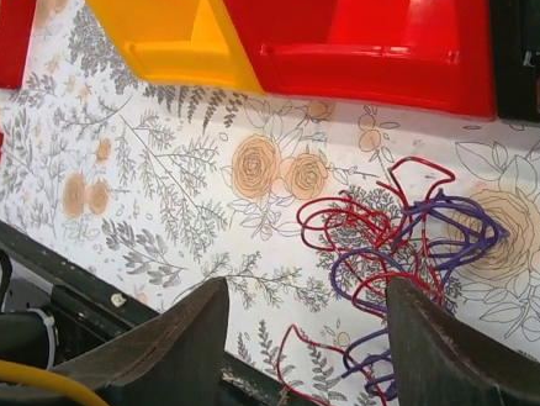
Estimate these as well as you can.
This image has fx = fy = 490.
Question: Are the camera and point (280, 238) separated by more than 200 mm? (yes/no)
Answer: Yes.

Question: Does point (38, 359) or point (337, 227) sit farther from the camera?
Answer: Point (38, 359), I'd say.

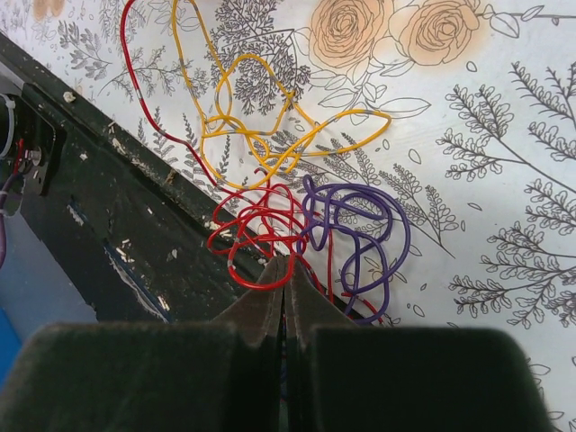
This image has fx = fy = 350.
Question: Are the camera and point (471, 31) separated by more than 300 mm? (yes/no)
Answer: No.

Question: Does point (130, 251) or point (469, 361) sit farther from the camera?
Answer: Point (130, 251), I'd say.

